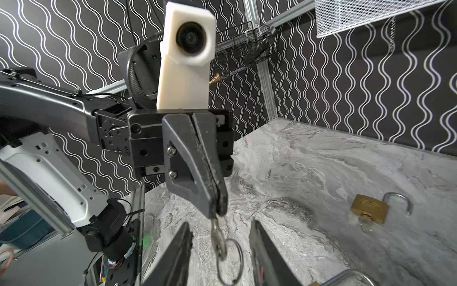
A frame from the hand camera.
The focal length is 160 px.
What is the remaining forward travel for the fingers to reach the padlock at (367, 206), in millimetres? 157 mm
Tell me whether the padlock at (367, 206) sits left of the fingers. no
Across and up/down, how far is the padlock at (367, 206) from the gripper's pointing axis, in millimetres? right: 289 mm / down: 163 mm
